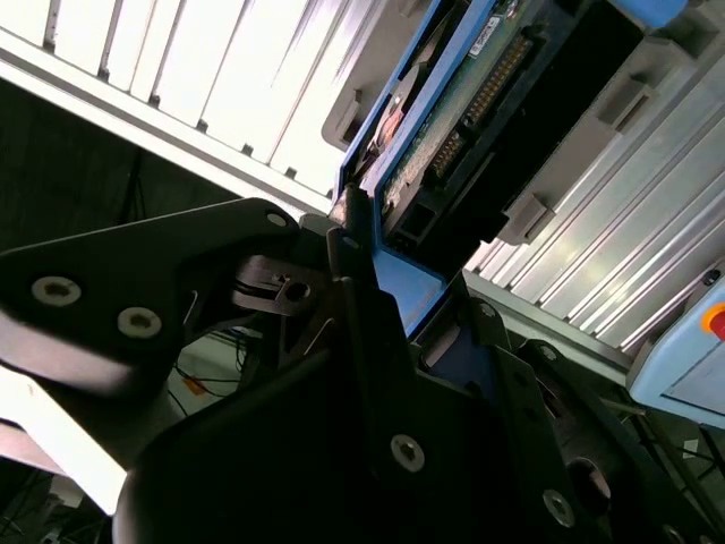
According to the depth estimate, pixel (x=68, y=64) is 336 millimeters from the camera.
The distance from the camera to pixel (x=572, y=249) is 419 millimeters.
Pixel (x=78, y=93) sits 347 millimeters from the camera.
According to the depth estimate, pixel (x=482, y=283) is 440 millimeters from the camera.
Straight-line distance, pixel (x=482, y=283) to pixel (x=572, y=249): 89 millimeters.
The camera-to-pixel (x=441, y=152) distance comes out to 128 millimeters.
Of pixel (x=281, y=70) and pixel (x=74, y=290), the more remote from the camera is pixel (x=281, y=70).
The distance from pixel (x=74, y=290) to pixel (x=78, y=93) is 357 millimeters.
